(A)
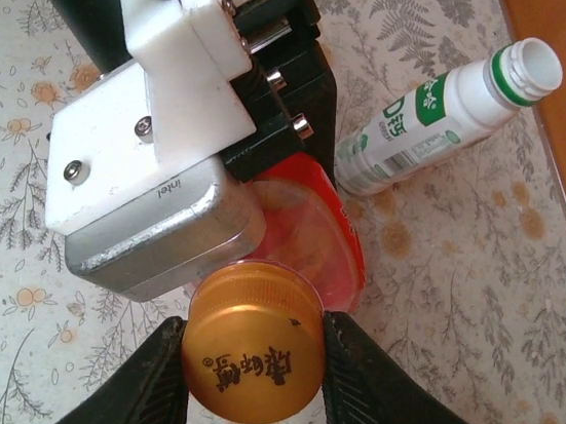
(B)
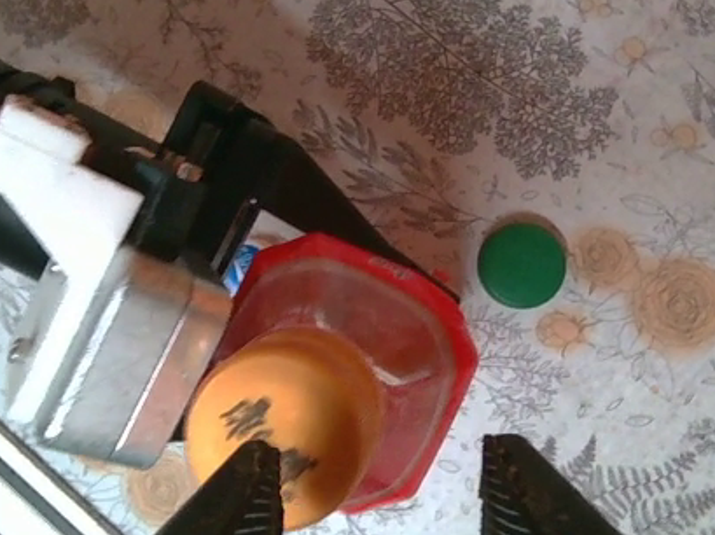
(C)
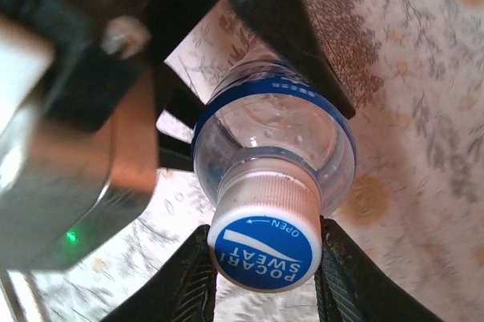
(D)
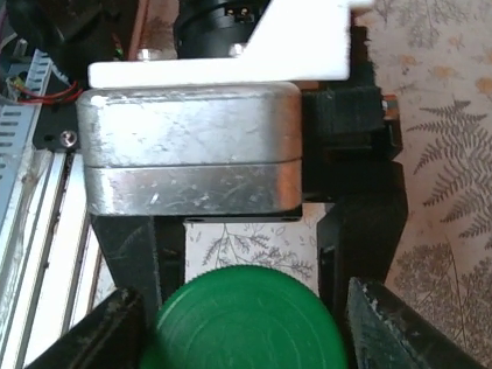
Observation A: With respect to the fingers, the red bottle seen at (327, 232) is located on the right.
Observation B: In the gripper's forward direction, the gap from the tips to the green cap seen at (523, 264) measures 21 cm.
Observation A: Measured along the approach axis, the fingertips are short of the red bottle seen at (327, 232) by 3 cm.
